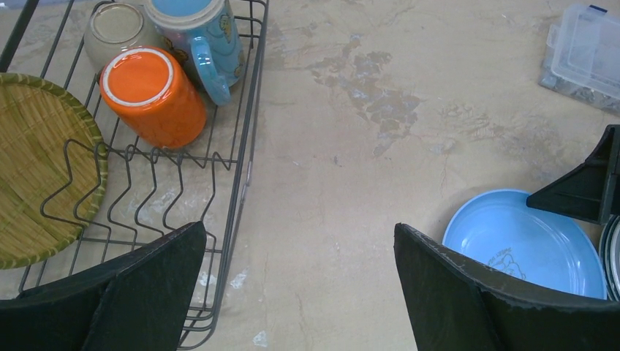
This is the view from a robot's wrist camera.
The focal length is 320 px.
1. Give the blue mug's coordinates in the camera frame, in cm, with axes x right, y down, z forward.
-11.7, -15.2, 30.7
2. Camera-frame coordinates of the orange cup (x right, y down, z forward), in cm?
-16.6, -8.4, 31.6
